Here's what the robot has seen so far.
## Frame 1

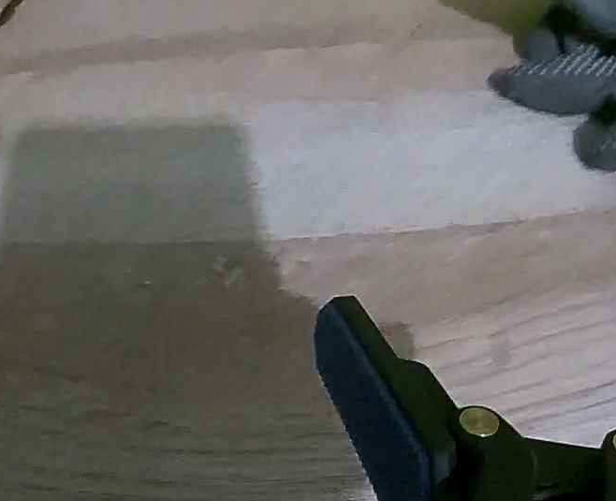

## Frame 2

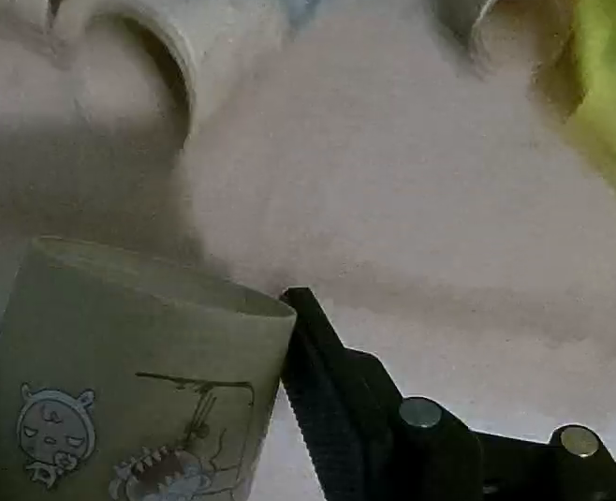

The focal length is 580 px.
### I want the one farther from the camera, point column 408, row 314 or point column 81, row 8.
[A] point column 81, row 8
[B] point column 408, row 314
A

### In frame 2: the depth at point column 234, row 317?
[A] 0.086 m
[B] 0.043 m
A

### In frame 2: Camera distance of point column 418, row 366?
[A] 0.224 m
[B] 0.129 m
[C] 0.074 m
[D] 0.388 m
A

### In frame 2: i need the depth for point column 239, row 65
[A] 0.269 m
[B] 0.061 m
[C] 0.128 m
A

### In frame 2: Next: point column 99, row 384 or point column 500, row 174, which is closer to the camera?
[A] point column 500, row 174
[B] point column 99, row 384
B

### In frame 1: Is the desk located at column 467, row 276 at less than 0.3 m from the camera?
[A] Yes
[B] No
A

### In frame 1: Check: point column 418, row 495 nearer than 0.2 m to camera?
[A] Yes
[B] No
A

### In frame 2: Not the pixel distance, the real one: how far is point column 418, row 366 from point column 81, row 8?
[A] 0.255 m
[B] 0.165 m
A

